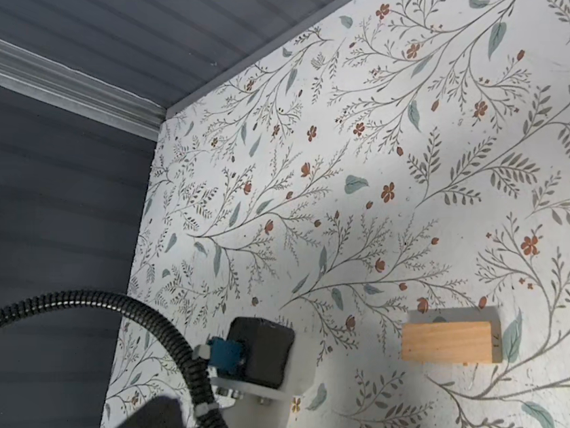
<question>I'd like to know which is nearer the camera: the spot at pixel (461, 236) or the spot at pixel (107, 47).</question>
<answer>the spot at pixel (461, 236)</answer>
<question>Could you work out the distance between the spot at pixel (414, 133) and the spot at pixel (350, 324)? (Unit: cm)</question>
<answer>approx. 16.6 centimetres</answer>
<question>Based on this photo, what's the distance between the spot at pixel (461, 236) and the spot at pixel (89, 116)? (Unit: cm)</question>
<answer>approx. 71.2 centimetres</answer>
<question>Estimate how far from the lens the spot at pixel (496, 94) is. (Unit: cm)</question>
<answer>approx. 33.0 centimetres</answer>
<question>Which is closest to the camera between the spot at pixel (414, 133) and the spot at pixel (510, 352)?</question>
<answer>the spot at pixel (510, 352)</answer>
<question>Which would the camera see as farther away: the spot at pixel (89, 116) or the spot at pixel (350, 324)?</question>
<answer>the spot at pixel (89, 116)</answer>
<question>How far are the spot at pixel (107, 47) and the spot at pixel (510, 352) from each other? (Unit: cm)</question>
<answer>approx. 69.8 centimetres</answer>
